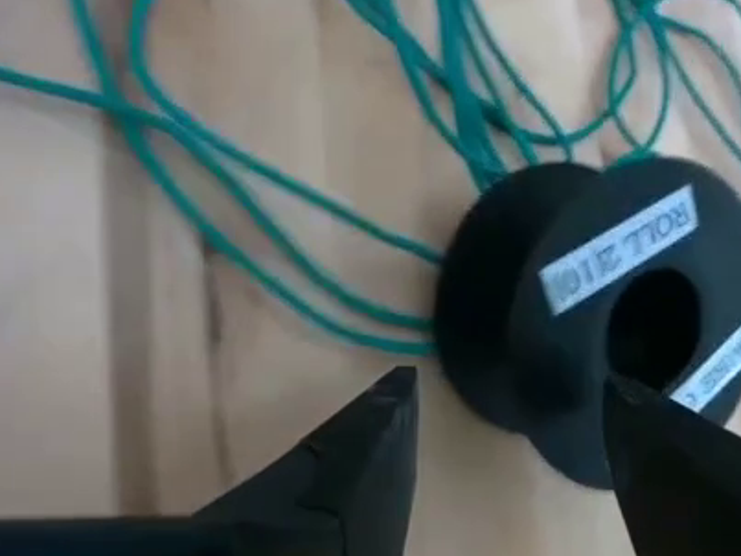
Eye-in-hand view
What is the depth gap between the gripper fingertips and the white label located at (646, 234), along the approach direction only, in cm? about 1.4 cm
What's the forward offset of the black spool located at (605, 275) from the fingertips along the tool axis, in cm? about 0.9 cm
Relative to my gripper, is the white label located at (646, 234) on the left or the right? right
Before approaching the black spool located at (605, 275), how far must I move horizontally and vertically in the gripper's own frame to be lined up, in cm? 1.7 cm right, 2.0 cm up
